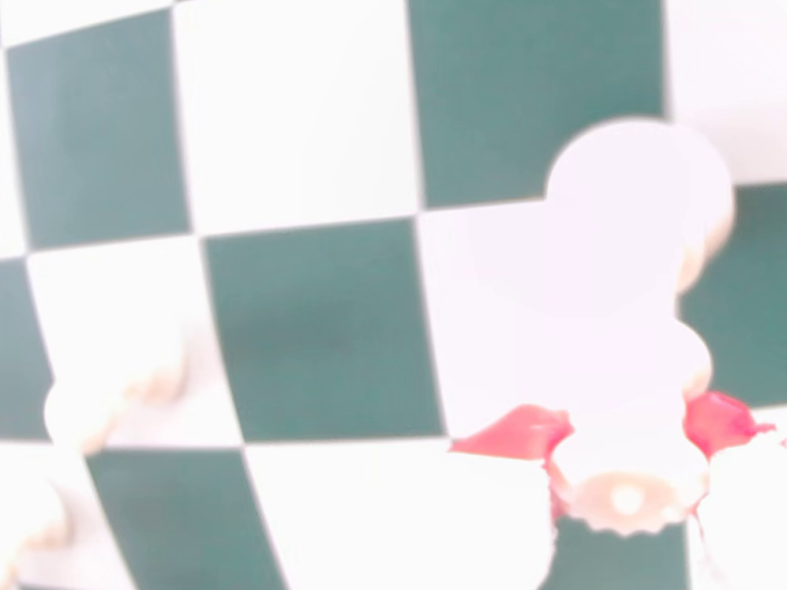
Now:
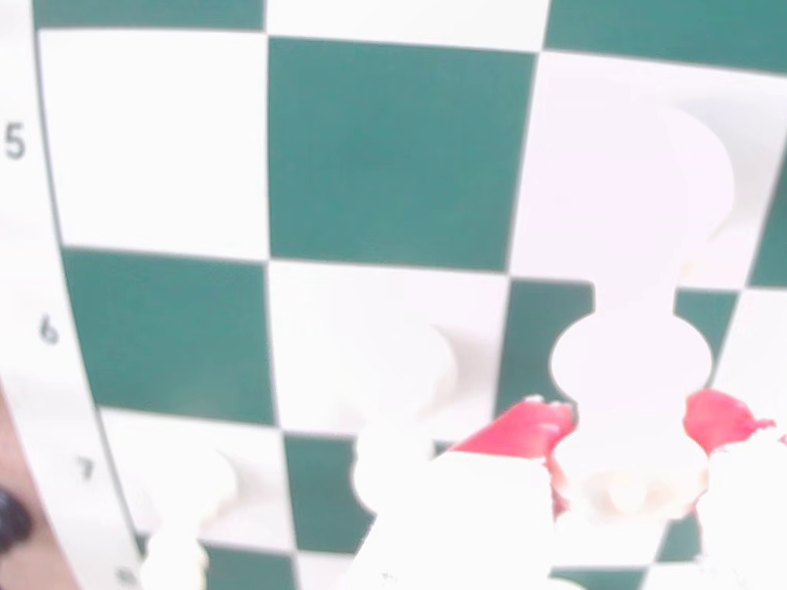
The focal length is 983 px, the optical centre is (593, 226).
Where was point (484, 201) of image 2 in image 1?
[159, 161]
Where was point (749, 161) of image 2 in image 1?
[368, 66]
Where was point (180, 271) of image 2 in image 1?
out of view
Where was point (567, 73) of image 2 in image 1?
[190, 21]
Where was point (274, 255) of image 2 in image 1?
[32, 250]
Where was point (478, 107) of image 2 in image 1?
[135, 71]
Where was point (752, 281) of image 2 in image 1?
[426, 205]
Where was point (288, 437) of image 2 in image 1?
[87, 454]
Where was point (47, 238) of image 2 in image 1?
out of view
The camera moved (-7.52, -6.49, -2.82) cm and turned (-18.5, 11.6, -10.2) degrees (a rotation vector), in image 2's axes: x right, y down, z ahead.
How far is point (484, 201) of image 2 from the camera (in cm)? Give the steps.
In image 1: (159, 161)
Lens distortion: too large to triangulate
Depth ≈ 14.5 cm
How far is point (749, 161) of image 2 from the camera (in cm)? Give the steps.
In image 1: (368, 66)
Lens distortion: too large to triangulate
Depth ≈ 14.6 cm
